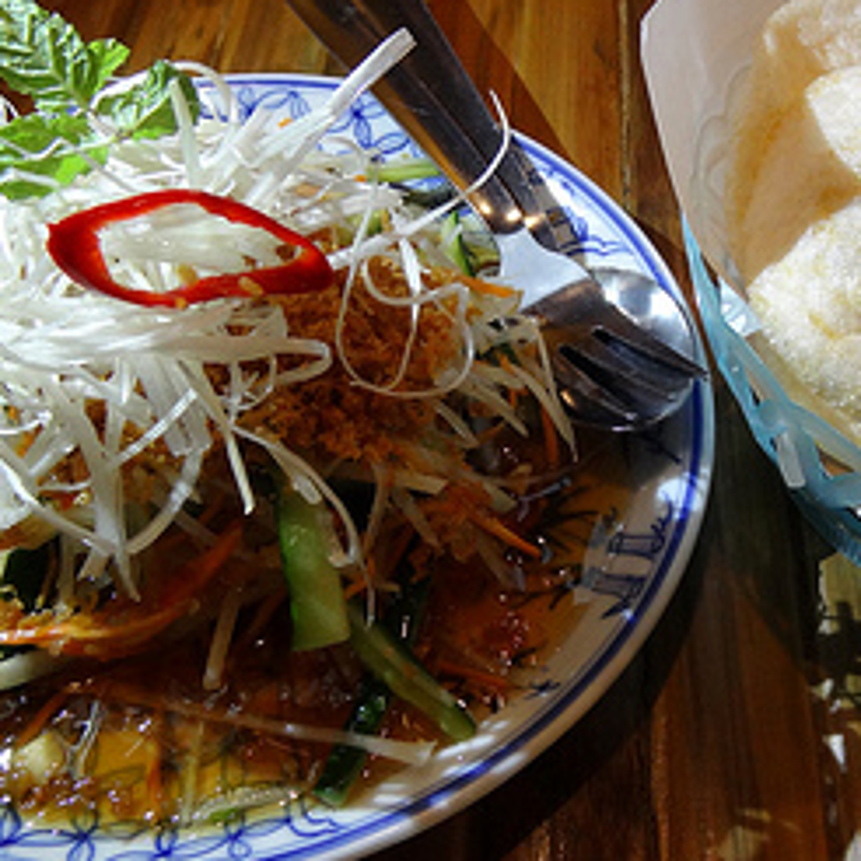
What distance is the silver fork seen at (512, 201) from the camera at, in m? 0.355 meters
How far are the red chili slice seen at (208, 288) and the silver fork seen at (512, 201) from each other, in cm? 9.9 centimeters
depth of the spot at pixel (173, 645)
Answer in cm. 29.0 centimeters
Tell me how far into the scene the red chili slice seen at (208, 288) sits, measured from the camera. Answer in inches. 11.2 inches
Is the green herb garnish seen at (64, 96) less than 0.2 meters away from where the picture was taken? No
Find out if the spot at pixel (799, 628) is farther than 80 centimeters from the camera No
